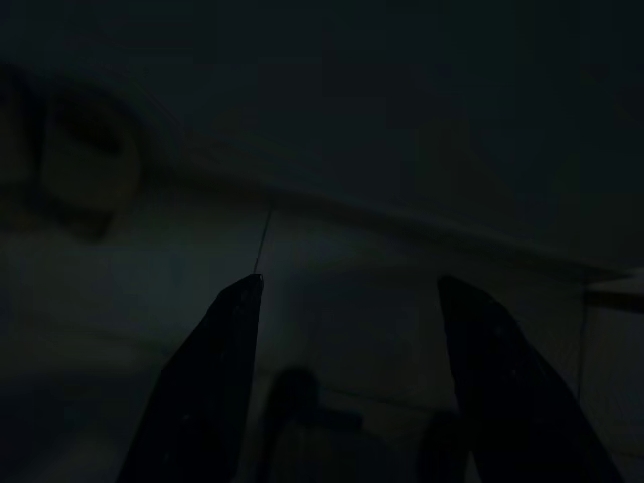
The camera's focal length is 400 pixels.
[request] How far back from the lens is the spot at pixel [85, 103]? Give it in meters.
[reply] About 0.421 m.
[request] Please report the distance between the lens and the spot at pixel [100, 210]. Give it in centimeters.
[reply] About 49.2 cm.
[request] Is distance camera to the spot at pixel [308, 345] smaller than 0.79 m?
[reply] Yes.
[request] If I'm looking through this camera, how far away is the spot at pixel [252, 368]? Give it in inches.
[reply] About 4.0 in.
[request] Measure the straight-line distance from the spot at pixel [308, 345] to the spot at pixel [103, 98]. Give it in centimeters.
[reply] About 41.4 cm.
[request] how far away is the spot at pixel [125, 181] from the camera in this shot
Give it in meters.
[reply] About 0.475 m.
